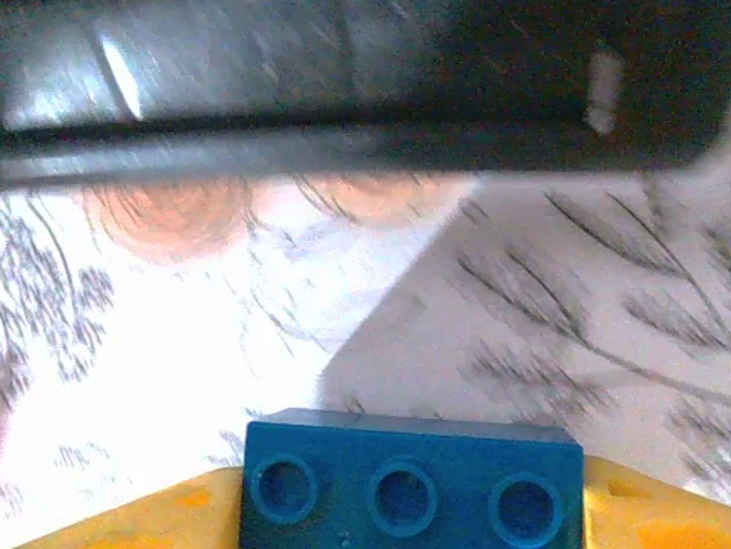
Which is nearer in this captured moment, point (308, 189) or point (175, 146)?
point (175, 146)

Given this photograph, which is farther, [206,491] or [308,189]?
[308,189]

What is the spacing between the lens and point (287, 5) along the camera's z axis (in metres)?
0.068

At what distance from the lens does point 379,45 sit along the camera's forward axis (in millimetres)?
69

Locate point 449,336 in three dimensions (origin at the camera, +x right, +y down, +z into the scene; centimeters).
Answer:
(1.5, 1.1, 10.4)

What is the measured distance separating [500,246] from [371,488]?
0.048 meters

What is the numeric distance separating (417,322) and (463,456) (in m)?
0.031

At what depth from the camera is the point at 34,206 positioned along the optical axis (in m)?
0.122

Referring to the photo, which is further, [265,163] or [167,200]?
[167,200]

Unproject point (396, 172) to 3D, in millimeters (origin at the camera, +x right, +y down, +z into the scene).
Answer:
(4, -14, 80)

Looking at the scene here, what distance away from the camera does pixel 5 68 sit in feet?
0.250

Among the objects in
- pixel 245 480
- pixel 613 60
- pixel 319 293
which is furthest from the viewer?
pixel 319 293

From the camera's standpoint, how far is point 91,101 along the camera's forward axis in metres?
0.078

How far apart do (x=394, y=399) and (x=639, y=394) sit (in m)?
0.041

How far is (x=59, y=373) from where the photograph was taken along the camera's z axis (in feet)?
0.384

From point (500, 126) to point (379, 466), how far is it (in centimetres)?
4.7

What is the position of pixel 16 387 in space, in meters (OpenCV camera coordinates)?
(-0.068, 0.022, 0.119)

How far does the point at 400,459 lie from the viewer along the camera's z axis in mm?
79

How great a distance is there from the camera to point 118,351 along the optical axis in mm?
115

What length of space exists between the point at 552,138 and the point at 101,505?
0.102 meters

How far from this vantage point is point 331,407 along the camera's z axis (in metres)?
0.106

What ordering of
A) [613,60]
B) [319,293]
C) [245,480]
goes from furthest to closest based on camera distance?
[319,293]
[245,480]
[613,60]

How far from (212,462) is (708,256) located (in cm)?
9.4
